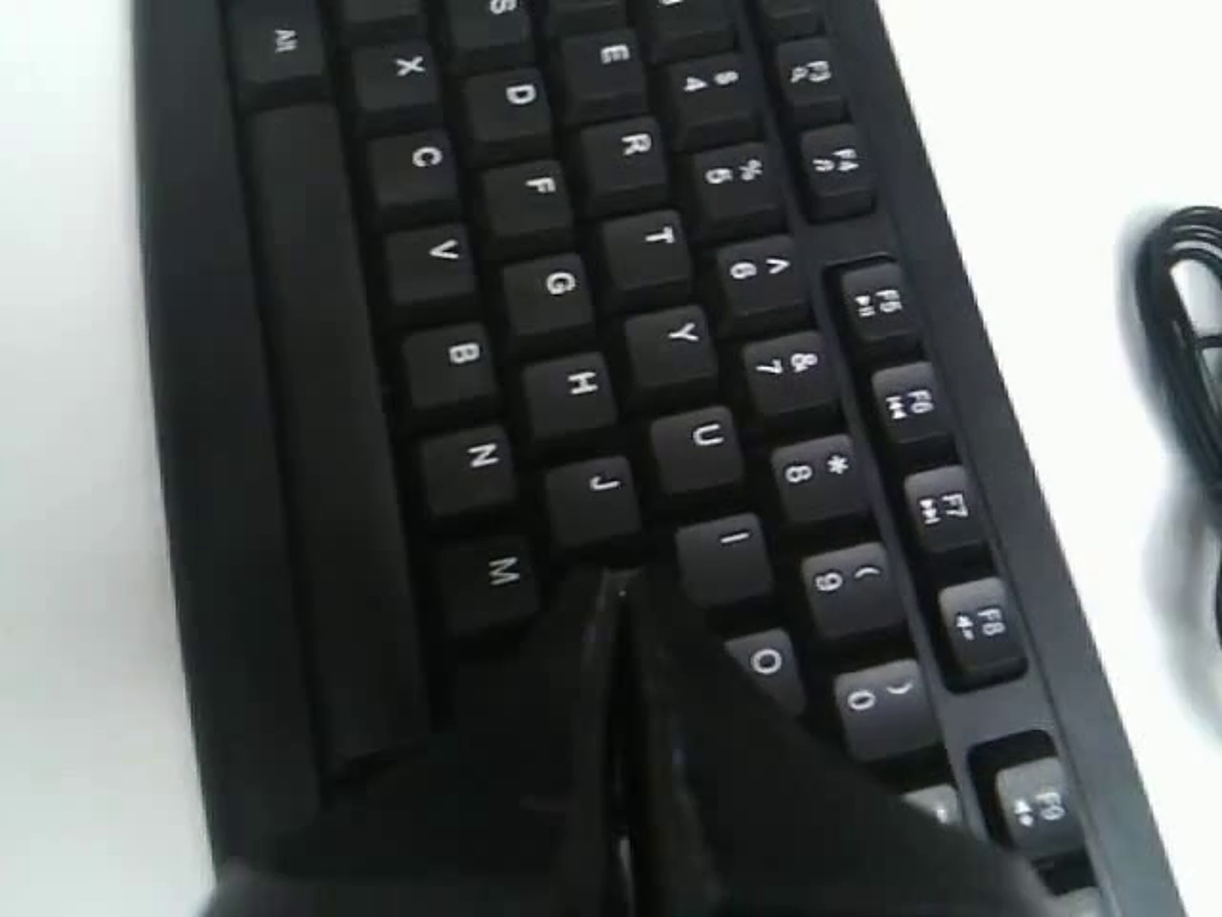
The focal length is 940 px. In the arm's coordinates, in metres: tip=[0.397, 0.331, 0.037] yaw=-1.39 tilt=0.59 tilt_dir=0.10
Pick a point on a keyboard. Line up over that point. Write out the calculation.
Keyboard: at (531, 287)
Going straight down, the gripper lands at: (604, 675)
Error right in the picture ≈ -0.014 m
Error up in the picture ≈ 0.066 m
Picture right, in the arm's axes = (cos(yaw), sin(yaw)) = (cos(-1.39), sin(-1.39)) = (0.180, -0.984)
Picture up, in the arm's axes = (-sin(yaw), cos(yaw)) = (0.984, 0.180)
Move = error right × picture right + error up × picture up = -0.014 × (0.180, -0.984) + 0.066 × (0.984, 0.180) = (0.062, 0.026) m
New position = tip + move = (0.397, 0.331) + (0.062, 0.026) = (0.459, 0.357) m
Distance to move = √(0.062² + 0.026²) = 0.067 m
Lined up already (within 0.02 m)? 0.067 ≥ 0.02, so no
